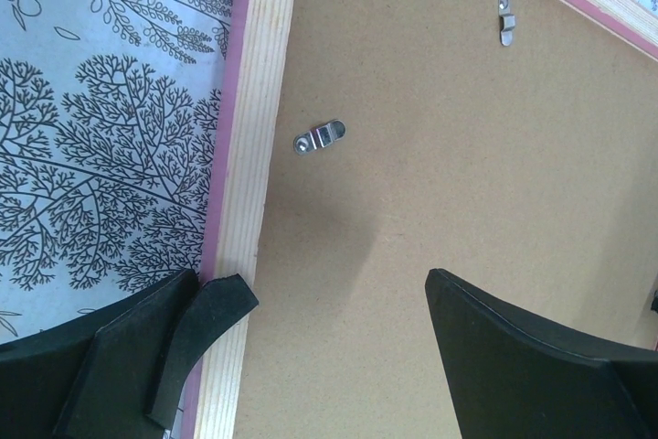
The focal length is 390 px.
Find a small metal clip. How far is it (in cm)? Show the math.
Position in the image: (327, 133)
Edges: (294, 147), (345, 127)
Apparent size = √((345 − 294)² + (147 − 127)²) = 55 px
Actual size ≈ 2.4 cm
Distance = focal length × actual size / apparent size = 390 × 2.4 / 55 = 17.0 cm
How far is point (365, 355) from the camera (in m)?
0.21
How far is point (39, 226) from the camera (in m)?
0.12
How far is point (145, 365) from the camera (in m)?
0.10
